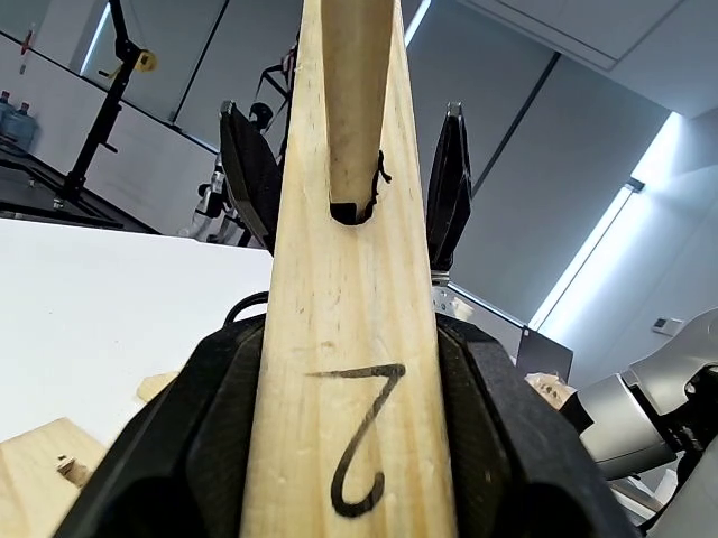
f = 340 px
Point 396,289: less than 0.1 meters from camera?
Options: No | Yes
Yes

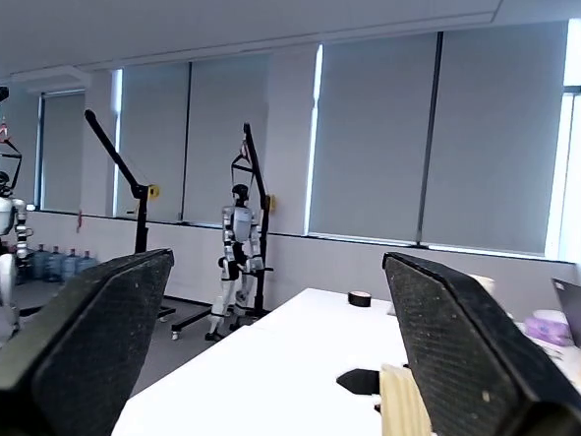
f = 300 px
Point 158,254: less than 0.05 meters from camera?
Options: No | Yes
No

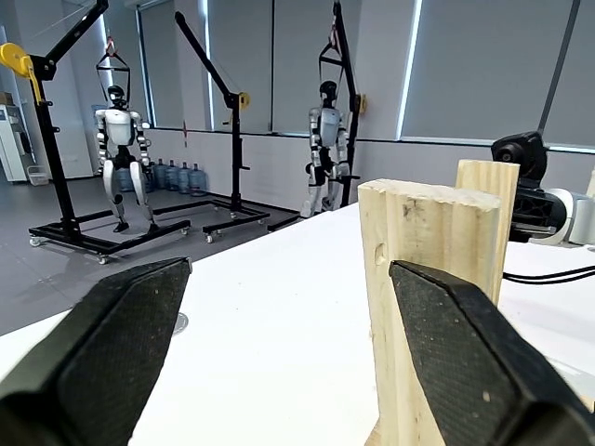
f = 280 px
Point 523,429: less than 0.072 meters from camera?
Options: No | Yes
Yes

